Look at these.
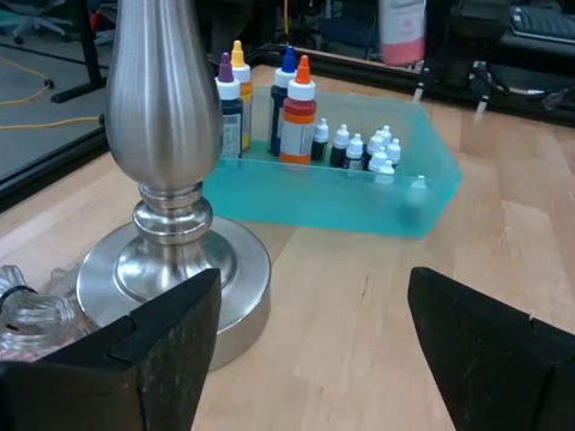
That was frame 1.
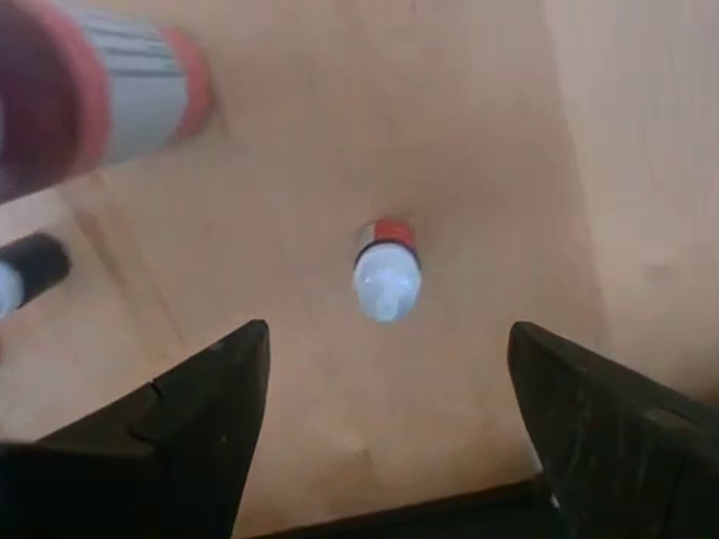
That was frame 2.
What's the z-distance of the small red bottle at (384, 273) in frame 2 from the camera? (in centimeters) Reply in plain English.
From the lens, the small red bottle at (384, 273) in frame 2 is about 12.2 centimeters away.

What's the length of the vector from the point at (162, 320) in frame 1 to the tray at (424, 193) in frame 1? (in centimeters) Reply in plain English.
The distance of the point at (162, 320) in frame 1 from the tray at (424, 193) in frame 1 is about 29.3 centimeters.

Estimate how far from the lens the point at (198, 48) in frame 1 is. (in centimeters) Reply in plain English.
Seen from the camera, the point at (198, 48) in frame 1 lies at a depth of 18.0 centimeters.

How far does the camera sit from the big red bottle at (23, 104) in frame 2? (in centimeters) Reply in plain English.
Looking through the camera, the big red bottle at (23, 104) in frame 2 is about 7.1 centimeters away.

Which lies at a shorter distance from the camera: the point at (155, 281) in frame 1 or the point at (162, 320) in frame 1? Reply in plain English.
Between the point at (155, 281) in frame 1 and the point at (162, 320) in frame 1, the lens is nearest to the point at (162, 320) in frame 1.

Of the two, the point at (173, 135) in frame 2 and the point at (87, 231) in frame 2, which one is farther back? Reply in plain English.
Of the point at (173, 135) in frame 2 and the point at (87, 231) in frame 2, the one sitting further away is the point at (87, 231) in frame 2.

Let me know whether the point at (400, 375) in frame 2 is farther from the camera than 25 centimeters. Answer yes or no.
no

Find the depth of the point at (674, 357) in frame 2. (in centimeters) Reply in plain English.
The point at (674, 357) in frame 2 is at a depth of 17.4 centimeters.

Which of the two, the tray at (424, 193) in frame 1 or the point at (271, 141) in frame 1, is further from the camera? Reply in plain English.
Between the tray at (424, 193) in frame 1 and the point at (271, 141) in frame 1, the one lying at greater depth is the point at (271, 141) in frame 1.

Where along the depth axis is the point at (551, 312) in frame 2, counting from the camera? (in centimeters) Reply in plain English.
The depth at the point at (551, 312) in frame 2 is 17.0 centimeters.

